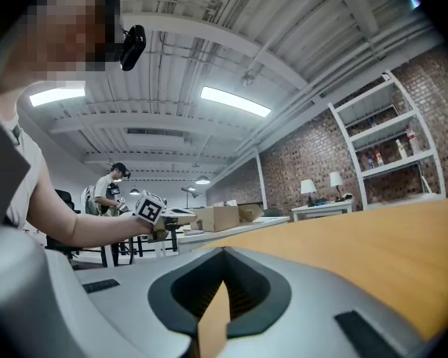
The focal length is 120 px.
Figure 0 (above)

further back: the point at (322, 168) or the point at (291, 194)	point at (291, 194)
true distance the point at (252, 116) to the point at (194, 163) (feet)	8.1
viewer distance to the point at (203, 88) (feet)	4.4
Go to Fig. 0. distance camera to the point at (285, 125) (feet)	8.1
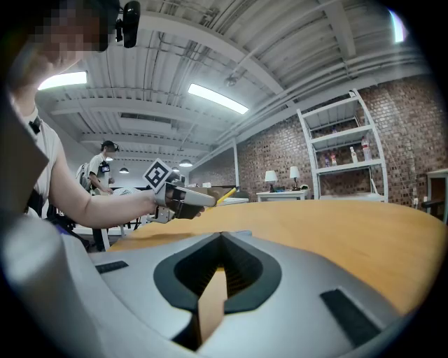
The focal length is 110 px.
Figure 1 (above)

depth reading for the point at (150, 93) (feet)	5.3
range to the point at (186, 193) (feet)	0.8
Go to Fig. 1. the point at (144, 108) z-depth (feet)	5.8
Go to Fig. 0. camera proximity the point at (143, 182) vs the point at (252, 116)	point at (252, 116)
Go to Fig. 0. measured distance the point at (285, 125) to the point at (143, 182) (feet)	18.0
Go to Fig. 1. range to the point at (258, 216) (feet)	1.5
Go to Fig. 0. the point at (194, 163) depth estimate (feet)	13.5
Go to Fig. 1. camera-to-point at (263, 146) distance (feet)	8.4
